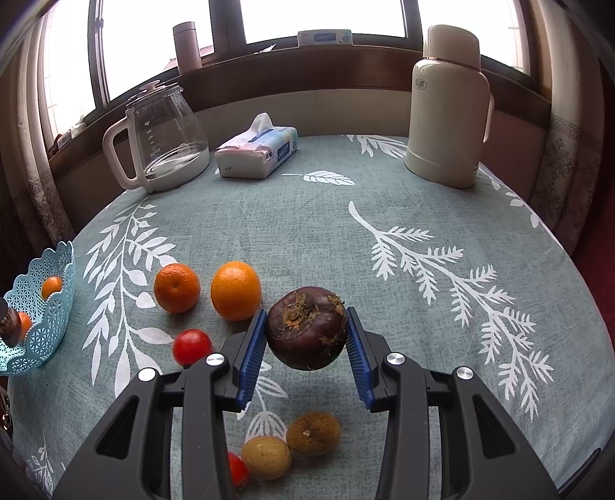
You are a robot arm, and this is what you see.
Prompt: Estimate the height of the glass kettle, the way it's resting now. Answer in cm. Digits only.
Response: 17.7

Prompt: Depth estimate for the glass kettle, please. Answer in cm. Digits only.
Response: 35.1

